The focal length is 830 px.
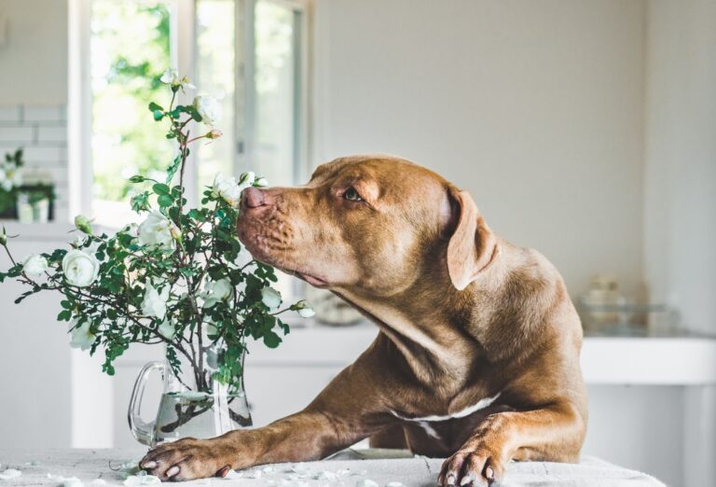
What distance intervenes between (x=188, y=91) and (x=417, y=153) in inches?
44.2

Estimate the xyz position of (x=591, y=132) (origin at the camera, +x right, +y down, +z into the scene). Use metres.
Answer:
(1.13, -0.54, 4.05)

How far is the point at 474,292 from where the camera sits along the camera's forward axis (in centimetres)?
131

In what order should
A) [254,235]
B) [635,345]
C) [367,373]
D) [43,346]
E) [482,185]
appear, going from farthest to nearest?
1. [482,185]
2. [635,345]
3. [43,346]
4. [367,373]
5. [254,235]

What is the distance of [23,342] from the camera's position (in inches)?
107

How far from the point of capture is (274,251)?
3.88 ft

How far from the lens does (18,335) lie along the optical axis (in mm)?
2727

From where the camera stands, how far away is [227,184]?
122 centimetres

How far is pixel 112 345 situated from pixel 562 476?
0.63 m

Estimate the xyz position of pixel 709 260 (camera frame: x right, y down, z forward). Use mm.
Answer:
(1382, 68, 3279)

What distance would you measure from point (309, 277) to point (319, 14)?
2.99 metres

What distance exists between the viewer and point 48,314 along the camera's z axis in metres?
2.73

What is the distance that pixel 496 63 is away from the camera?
13.2ft

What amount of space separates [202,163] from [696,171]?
218cm

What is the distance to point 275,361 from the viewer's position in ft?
11.2

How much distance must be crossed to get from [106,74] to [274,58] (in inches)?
44.3

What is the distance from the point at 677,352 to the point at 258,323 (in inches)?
96.6

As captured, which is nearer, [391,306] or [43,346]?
[391,306]

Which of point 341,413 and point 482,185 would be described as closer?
point 341,413

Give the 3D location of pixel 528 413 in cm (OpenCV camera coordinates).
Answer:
(24, 24, 116)

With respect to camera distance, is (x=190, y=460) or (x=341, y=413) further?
(x=341, y=413)

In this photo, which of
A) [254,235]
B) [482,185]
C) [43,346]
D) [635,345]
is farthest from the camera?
[482,185]

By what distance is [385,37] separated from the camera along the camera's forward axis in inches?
158
